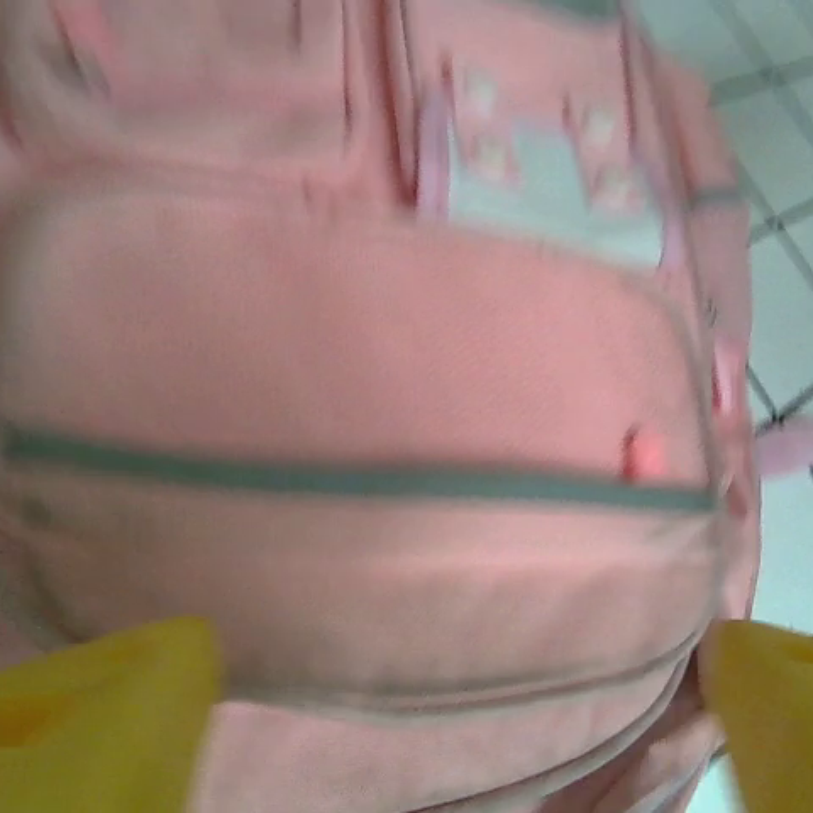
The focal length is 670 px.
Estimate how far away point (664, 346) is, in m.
0.253
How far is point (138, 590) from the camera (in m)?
0.154
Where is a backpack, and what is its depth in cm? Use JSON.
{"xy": [354, 390], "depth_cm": 19.0}
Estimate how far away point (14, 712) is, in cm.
7.1
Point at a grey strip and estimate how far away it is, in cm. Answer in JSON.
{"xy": [354, 480], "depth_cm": 17.9}
